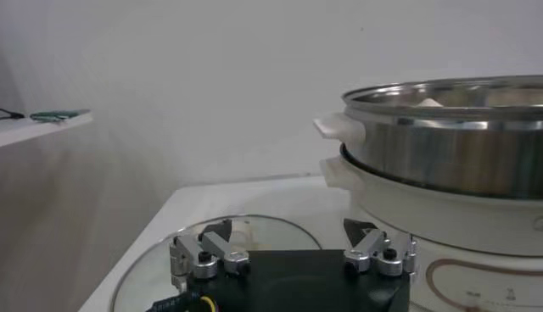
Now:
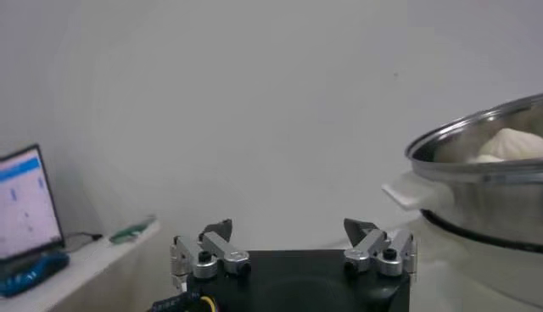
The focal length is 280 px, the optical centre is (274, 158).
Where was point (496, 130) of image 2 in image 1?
[422, 99]
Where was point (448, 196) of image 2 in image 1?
[360, 132]
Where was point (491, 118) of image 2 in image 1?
[422, 90]
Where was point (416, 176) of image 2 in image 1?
[342, 115]
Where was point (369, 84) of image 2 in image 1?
[335, 33]
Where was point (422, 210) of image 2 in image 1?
[341, 148]
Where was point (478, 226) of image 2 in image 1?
[375, 161]
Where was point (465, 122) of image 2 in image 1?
[399, 88]
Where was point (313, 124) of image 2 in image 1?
[272, 58]
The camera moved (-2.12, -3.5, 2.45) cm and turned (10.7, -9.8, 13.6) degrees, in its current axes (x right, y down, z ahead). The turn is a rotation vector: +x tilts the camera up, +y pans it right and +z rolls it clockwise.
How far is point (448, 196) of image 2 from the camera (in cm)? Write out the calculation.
Same point in image 1: (360, 132)
Lens distortion: small
With the camera's turn undone = (360, 132) rotated by (-10.7, 9.8, -13.6) degrees = (412, 157)
Parallax in y = 157 - 196 = -39 px
Pixels from centre = 157 - 158 = -1 px
Depth = (focal length * move down - pixels from centre * move ahead) / parallax = (280 * (-3.5) - (-1) * 2.45) / (-39) = (-980 - (-2.45)) / (-39) = -977.55 / (-39) = 25.1 cm
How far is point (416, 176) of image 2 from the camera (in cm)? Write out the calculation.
Same point in image 1: (342, 115)
Lens distortion: small
With the camera's turn undone = (342, 115) rotated by (-10.7, 9.8, -13.6) degrees = (387, 145)
Parallax in y = 145 - 176 = -31 px
Pixels from centre = 145 - 158 = -13 px
Depth = (focal length * move down - pixels from centre * move ahead) / parallax = (280 * (-3.5) - (-13) * 2.45) / (-31) = (-980 - (-31.85)) / (-31) = -948.15 / (-31) = 30.6 cm
